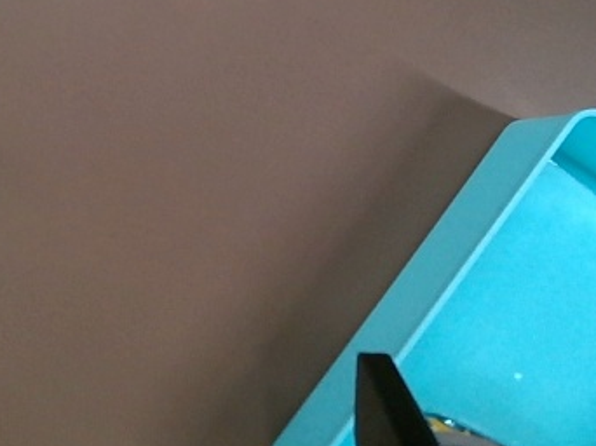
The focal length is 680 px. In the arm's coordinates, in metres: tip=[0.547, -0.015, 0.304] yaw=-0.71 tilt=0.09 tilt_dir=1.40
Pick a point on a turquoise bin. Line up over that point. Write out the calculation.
Turquoise bin: at (574, 310)
Going straight down, the gripper lands at: (209, 191)
Error right in the picture ≈ 0.252 m
Error up in the picture ≈ -0.086 m
Picture right, in the arm's axes = (cos(yaw), sin(yaw)) = (cos(-0.71), sin(-0.71)) = (0.758, -0.652)
Picture up, in the arm's axes = (-sin(yaw), cos(yaw)) = (0.652, 0.758)
Move = error right × picture right + error up × picture up = 0.252 × (0.758, -0.652) + (-0.086) × (0.652, 0.758) = (0.135, -0.229) m
Goal = tip + move = (0.547, -0.015) + (0.135, -0.229) = (0.682, -0.244) m
Length of the move = √(0.135² + (-0.229)²) = 0.266 m
Lined up before moving (within 0.02 m)? 0.266 ≥ 0.02, so no
